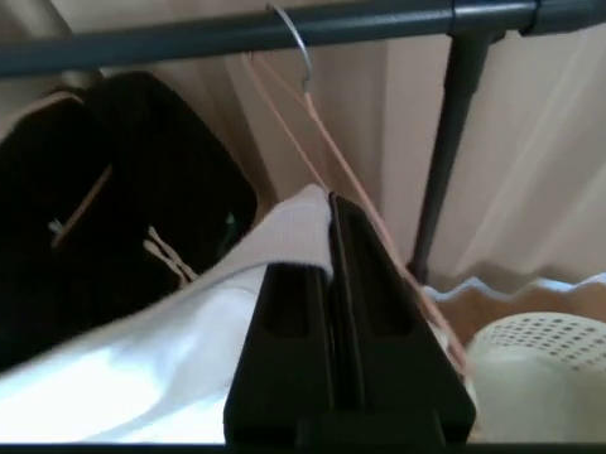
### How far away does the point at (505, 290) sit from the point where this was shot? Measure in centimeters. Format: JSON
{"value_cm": 130.5}

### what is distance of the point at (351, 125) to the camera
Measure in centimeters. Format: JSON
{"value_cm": 67.8}

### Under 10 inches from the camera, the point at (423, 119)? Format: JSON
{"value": false}

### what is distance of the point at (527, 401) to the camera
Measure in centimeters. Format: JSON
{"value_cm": 115.6}

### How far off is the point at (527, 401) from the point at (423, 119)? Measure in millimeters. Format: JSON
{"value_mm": 937}

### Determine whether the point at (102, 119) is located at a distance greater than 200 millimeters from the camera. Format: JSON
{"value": true}

